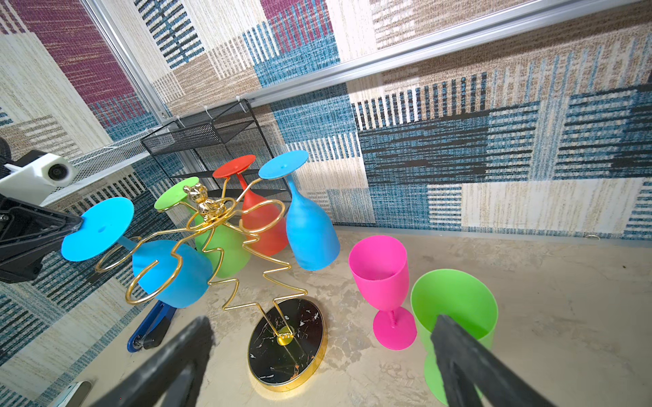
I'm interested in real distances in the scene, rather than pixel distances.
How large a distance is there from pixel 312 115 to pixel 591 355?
1.976 ft

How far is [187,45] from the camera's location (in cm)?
57.9

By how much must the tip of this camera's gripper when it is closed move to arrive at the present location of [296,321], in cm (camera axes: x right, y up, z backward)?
(-5.1, -17.5, -36.2)

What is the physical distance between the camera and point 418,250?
526 mm

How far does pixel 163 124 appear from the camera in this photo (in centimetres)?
74.9

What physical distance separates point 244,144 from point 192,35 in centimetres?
27.0

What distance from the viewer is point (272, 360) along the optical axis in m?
0.409

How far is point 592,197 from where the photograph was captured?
41.5 cm

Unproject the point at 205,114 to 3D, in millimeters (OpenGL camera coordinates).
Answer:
(-326, 226, -641)

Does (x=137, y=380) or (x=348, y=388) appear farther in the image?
(x=348, y=388)

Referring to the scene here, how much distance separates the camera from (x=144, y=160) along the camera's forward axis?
0.733 metres

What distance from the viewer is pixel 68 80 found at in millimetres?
587

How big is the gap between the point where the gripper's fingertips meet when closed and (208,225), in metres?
0.248

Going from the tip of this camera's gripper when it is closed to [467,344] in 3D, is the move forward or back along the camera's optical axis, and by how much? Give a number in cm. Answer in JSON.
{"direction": "back", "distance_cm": 1.9}

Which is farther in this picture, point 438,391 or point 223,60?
point 223,60

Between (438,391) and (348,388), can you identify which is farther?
(348,388)

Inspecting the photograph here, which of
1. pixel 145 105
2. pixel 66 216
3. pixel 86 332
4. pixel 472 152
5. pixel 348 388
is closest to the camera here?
pixel 66 216

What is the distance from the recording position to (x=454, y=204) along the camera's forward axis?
535mm

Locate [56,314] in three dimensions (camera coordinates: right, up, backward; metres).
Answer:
(-0.659, -0.264, -0.566)

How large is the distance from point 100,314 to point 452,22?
3.394 feet

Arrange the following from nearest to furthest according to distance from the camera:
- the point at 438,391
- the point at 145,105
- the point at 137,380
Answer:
the point at 137,380 → the point at 438,391 → the point at 145,105

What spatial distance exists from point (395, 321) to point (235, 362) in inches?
12.43

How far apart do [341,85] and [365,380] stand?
0.514 metres

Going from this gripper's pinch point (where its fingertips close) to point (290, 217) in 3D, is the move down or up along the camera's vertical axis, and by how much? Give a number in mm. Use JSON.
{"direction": "up", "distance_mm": 26}

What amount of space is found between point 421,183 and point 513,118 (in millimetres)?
198

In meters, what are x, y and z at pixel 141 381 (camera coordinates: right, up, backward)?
(-0.049, -0.046, -0.062)

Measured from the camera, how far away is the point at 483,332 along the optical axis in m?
0.260
